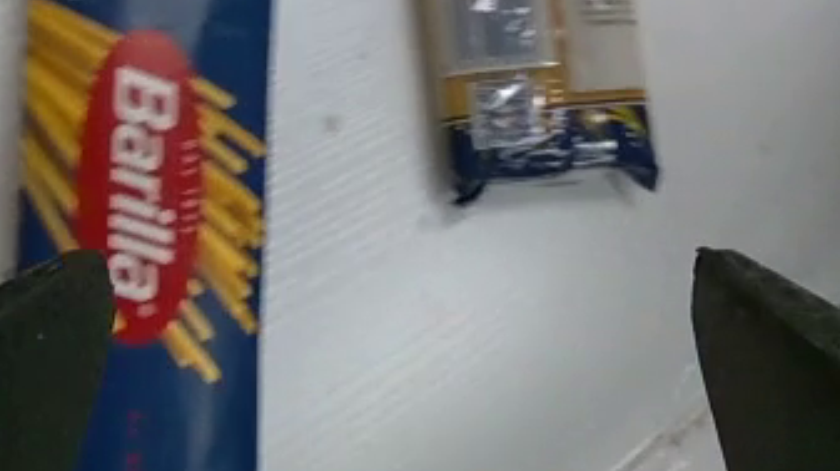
Q1. Which side would I find the dark blue spaghetti box at 150,200 on relative to my fingers, left or right?
A: right B: left
A1. B: left

Q2. From the camera, how far is the dark blue spaghetti box at 150,200?
A: 259 mm B: 168 mm
A2. A: 259 mm

